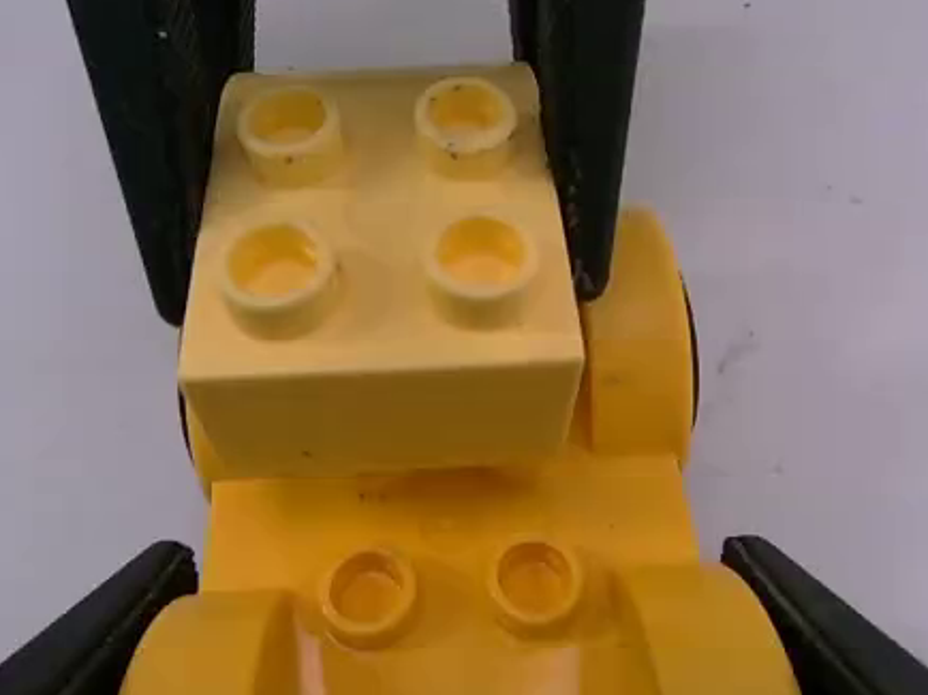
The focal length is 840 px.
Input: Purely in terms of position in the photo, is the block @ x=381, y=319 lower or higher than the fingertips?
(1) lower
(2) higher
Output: (2) higher
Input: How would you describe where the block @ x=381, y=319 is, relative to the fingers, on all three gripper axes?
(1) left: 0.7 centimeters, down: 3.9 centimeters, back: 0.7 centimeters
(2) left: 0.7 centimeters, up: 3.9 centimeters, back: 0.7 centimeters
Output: (2) left: 0.7 centimeters, up: 3.9 centimeters, back: 0.7 centimeters
